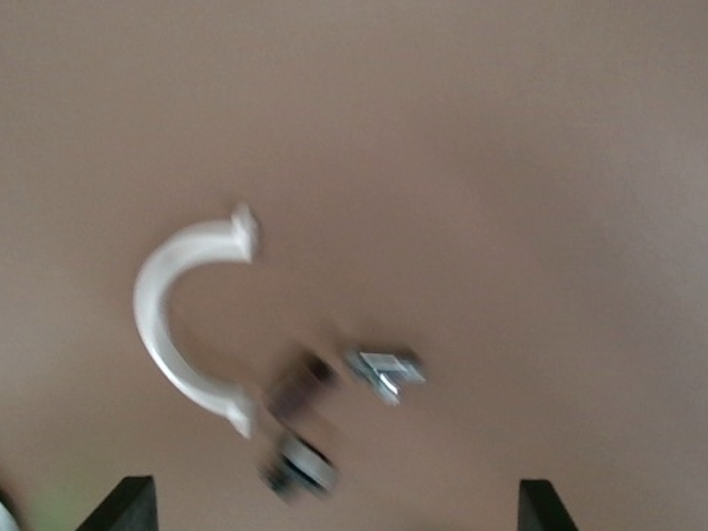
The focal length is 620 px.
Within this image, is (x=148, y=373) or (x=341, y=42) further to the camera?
(x=148, y=373)

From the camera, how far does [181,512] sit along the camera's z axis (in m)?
0.642

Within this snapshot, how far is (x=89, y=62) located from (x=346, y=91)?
196 mm

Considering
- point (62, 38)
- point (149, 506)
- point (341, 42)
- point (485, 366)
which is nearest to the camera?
point (149, 506)

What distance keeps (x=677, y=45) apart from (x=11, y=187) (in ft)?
1.712

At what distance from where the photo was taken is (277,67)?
1.477 ft

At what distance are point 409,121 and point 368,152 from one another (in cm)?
3.9

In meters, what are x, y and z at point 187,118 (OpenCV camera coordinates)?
(-0.126, -0.112, 0.475)

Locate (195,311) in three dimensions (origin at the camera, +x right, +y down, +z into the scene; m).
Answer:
(-0.138, 0.040, 0.541)

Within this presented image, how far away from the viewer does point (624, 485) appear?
0.549 meters

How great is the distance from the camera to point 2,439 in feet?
2.087

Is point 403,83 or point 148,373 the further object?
point 148,373

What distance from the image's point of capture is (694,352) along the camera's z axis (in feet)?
1.604

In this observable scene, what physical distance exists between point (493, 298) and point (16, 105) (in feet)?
1.338

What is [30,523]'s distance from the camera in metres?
0.682

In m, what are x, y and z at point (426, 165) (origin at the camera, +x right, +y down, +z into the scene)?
(0.055, -0.075, 0.462)

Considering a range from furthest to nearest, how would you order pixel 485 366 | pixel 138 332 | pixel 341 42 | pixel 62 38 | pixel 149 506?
pixel 138 332, pixel 485 366, pixel 62 38, pixel 341 42, pixel 149 506

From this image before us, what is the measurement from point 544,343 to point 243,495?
0.339 metres

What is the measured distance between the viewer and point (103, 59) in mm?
467

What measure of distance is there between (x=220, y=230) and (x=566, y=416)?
0.337 meters

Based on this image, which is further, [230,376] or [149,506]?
[230,376]

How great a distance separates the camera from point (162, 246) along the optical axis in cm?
52.1

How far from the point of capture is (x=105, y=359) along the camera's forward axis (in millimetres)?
577
